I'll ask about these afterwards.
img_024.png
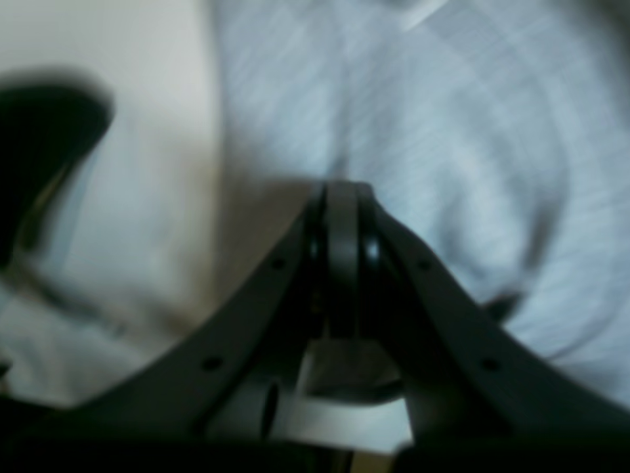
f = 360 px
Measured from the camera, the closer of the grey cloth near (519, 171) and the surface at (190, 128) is the grey cloth near (519, 171).
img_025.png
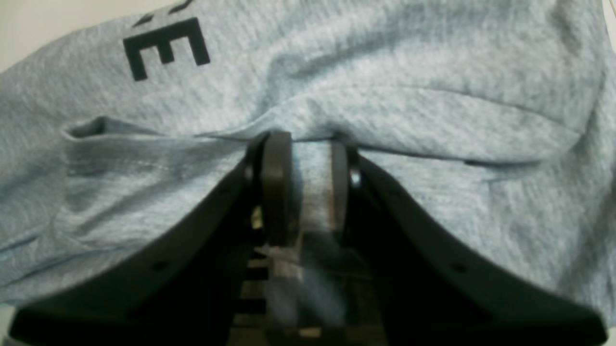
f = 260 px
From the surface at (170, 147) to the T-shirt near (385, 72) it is 10.5 centimeters.
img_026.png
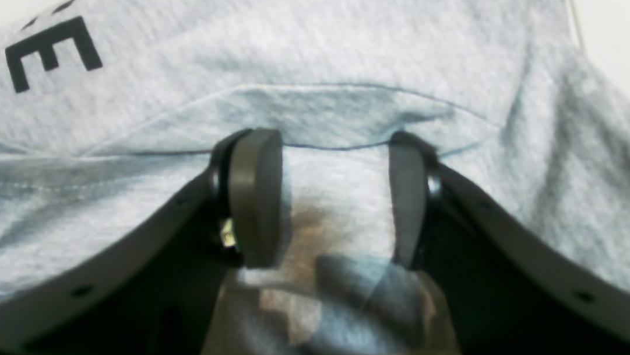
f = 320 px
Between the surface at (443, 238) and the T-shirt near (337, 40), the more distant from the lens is the T-shirt near (337, 40).
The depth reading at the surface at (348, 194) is 11.3 centimeters.
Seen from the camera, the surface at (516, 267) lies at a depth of 5.7 centimeters.
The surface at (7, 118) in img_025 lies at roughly 14.3 centimeters from the camera.
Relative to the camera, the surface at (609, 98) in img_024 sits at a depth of 12.6 centimeters.
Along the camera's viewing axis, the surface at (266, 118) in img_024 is 16.1 centimeters out.
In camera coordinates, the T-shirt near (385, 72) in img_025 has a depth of 12.3 centimeters.
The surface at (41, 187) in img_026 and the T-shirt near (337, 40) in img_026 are 12.9 centimeters apart.
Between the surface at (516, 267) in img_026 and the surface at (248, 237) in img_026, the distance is 6.5 centimeters.
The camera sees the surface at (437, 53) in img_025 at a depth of 12.0 centimeters.
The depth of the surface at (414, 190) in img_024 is 15.0 centimeters.
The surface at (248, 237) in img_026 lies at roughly 9.0 centimeters from the camera.
